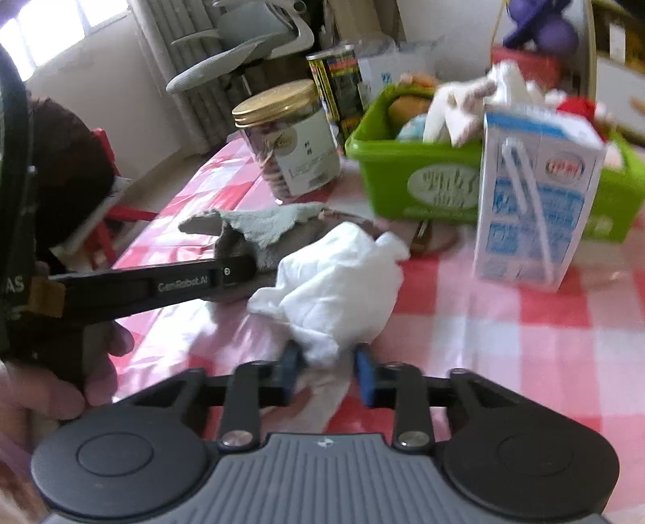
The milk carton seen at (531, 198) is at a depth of 12.3 centimeters.
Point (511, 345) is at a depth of 14.5 centimeters.
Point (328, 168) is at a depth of 27.9 centimeters.
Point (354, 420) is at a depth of 13.7 centimeters.
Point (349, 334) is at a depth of 13.3 centimeters.
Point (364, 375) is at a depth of 10.0 centimeters.
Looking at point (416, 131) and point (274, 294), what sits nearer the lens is point (274, 294).
